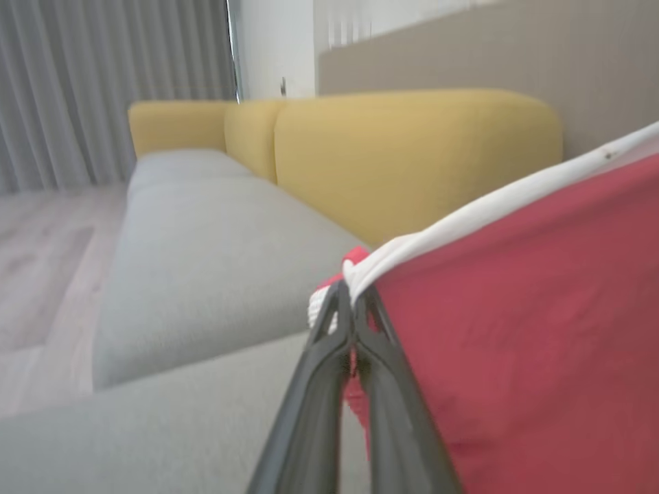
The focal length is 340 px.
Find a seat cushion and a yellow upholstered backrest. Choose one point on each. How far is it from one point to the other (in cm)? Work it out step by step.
Seat cushion: pixel (229, 251), depth ≈ 68.7 cm
Yellow upholstered backrest: pixel (391, 156), depth ≈ 74.3 cm
Difference across the image ≈ 40.1 cm
Depth difference = 74.3 - 68.7 = 5.6 cm
Straight-line distance = √(difference across the image² + depth difference²) = √(40.1² + 5.6²) = 40.5 cm
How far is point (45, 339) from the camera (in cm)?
99.9
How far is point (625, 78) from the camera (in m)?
0.598
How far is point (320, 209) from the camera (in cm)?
114.0
